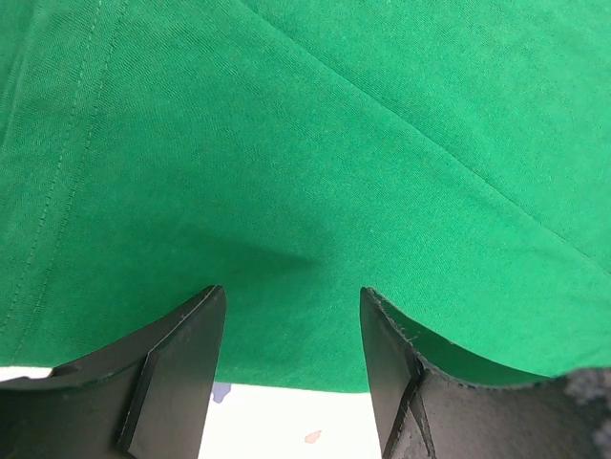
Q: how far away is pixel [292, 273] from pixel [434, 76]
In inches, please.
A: 4.3 inches
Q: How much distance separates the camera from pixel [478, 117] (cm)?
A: 18.1 centimeters
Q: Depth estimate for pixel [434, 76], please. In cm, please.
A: 16.5 centimeters
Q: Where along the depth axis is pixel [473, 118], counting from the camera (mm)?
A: 179 millimeters
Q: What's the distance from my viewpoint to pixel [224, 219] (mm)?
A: 147 millimeters
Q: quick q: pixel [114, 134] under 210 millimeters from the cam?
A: Yes
